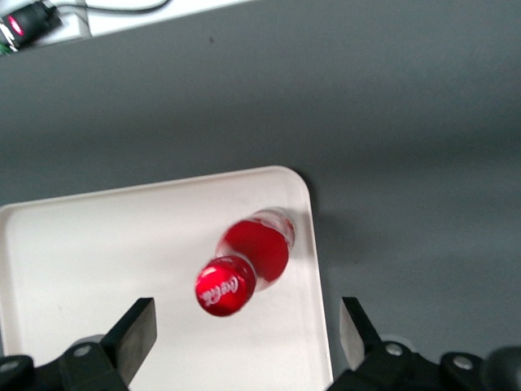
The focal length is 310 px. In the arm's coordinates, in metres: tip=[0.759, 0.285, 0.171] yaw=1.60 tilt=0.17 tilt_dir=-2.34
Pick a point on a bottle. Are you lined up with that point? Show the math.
Bottle: at (248, 262)
Going straight down, the gripper lands at: (247, 298)
Error right in the picture: about -0.002 m
Error up in the picture: about 0.016 m
Picture right, in the arm's axes = (cos(yaw), sin(yaw)) = (cos(1.60), sin(1.60)) = (-0.029, 1.000)
Picture up, in the arm's axes = (-sin(yaw), cos(yaw)) = (-1.000, -0.029)
Move = error right * picture right + error up * picture up = -0.002 * (-0.029, 1.000) + 0.016 * (-1.000, -0.029) = (-0.016, -0.002) m
New position = tip + move = (0.759, 0.285) + (-0.016, -0.002) = (0.743, 0.283) m
Length of the move = sqrt((-0.016)^2 + (-0.002)^2) = 0.016 m
Lined up (within 0.02 m)? 0.016 < 0.02, so yes
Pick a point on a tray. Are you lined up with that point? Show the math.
Tray: at (80, 256)
Going straight down, the gripper lands at: (247, 298)
Error right in the picture: about -0.229 m
Error up in the picture: about -0.013 m, after correcting for the viewing angle (in raw pixels, the point is above the landing spot)
Picture right, in the arm's axes = (cos(yaw), sin(yaw)) = (cos(1.60), sin(1.60)) = (-0.029, 1.000)
Picture up, in the arm's axes = (-sin(yaw), cos(yaw)) = (-1.000, -0.029)
Move = error right * picture right + error up * picture up = -0.229 * (-0.029, 1.000) + (-0.013) * (-1.000, -0.029) = (0.020, -0.229) m
New position = tip + move = (0.759, 0.285) + (0.020, -0.229) = (0.779, 0.056) m
Length of the move = sqrt(0.020^2 + (-0.229)^2) = 0.230 m
Lined up (within 0.02 m)? 0.230 >= 0.02, so no
